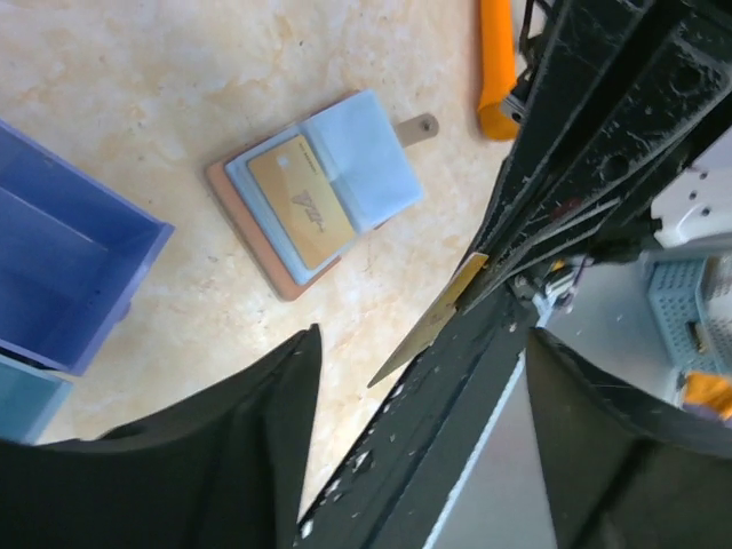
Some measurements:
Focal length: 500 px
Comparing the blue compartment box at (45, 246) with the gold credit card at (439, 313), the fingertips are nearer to the gold credit card.
